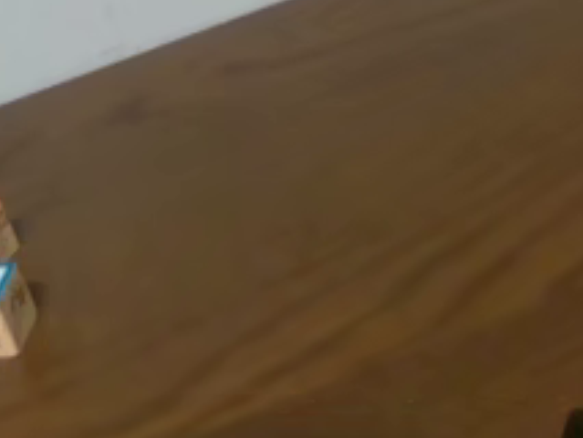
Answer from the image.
(1) Is the point at (x=47, y=376) farther from the camera than the point at (x=411, y=1), or is it the other way around?
Solution: point at (x=411, y=1)
(2) Is distance camera to the point at (x=398, y=362) smaller than 80 cm? Answer yes or no.
Solution: yes
(3) What's the camera depth reading for the point at (x=272, y=151) in cm? Round it. Just the number.
Solution: 47
(4) How far away from the viewer does the point at (x=173, y=119) sit in cm? Round it. Just the number.
Solution: 52
(5) How far are the point at (x=411, y=195) and the point at (x=411, y=6) from each other in cm? Round it. Just the number.
Solution: 20
